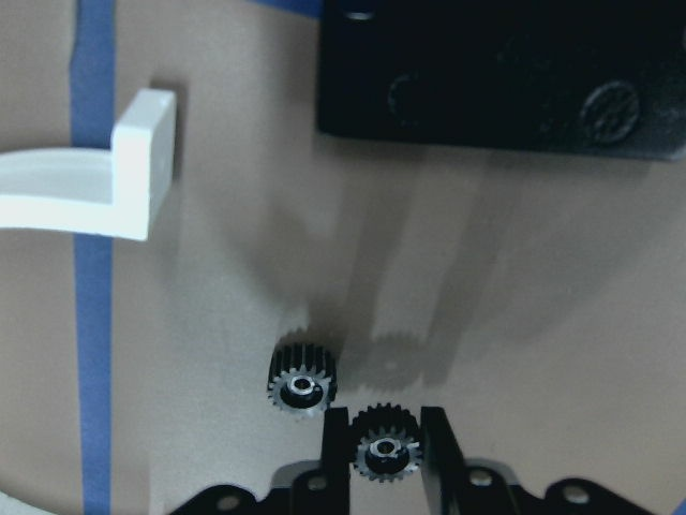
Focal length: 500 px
Q1. Which of pixel <481, 315> and the flat black plate at <504, 74> is the camera farther from?
A1. pixel <481, 315>

Q2. Would you say the small black bearing gear at <385, 446> or pixel <489, 126> is farther from the camera?
A2. small black bearing gear at <385, 446>

Q3. How much distance separates the camera from pixel <321, 39>? I need it in millimetres. A rough figure will do.
A3. 104

Q4. camera to the white arc strip at <139, 161> distance pls
I need it in millimetres. A rough figure will do.
A4. 94

Q5. Depth check: is pixel <381, 477> in front of pixel <562, 98> from the camera's point of view? (Y/N)
A5. N

Q6. Pixel <254, 149> is how far from the camera? I need it in millimetres. A rough figure will do.
A6. 123

Q7. i need the depth for pixel <376, 130>
I need it in millimetres. A rough figure will do.
A7. 111

